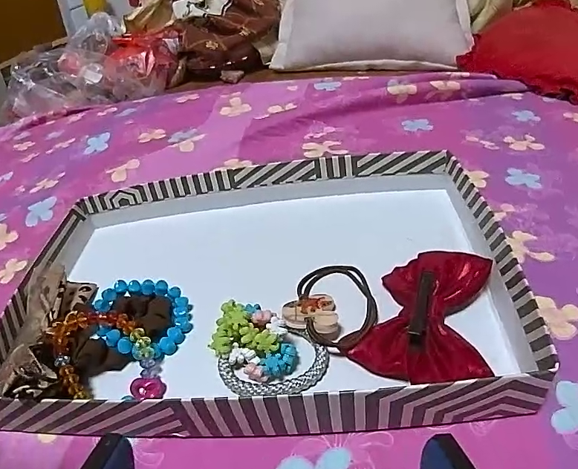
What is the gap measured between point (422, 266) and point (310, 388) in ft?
0.335

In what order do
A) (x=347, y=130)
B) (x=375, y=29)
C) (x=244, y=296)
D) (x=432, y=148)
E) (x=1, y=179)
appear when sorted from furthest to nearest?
(x=375, y=29) → (x=1, y=179) → (x=347, y=130) → (x=432, y=148) → (x=244, y=296)

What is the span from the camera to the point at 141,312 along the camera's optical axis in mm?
278

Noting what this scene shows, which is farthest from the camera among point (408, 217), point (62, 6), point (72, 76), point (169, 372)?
point (62, 6)

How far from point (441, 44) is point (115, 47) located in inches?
28.26

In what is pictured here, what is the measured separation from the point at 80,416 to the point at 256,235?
0.636 ft

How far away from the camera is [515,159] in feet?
1.391

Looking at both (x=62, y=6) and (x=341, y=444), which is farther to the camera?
(x=62, y=6)

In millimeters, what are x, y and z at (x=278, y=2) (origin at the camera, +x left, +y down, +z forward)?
(19, -542, 965)

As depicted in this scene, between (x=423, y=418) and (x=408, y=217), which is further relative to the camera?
(x=408, y=217)

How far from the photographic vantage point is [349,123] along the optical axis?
1.730 feet

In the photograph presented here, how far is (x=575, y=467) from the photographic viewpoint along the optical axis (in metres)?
0.169

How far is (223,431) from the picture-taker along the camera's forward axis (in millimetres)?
209

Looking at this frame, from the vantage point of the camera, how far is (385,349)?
23.7 cm

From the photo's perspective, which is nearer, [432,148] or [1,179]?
[432,148]

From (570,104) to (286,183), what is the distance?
471mm

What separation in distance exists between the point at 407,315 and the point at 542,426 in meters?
0.098

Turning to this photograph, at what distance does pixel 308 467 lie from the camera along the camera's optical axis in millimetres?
195

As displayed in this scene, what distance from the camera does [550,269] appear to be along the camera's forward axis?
0.940 feet

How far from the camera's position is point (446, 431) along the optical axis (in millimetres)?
200

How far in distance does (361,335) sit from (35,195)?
1.562ft

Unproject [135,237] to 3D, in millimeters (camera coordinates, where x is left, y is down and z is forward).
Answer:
(133, -1, 386)

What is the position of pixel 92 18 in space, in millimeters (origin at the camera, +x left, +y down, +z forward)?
(483, -576, 1007)
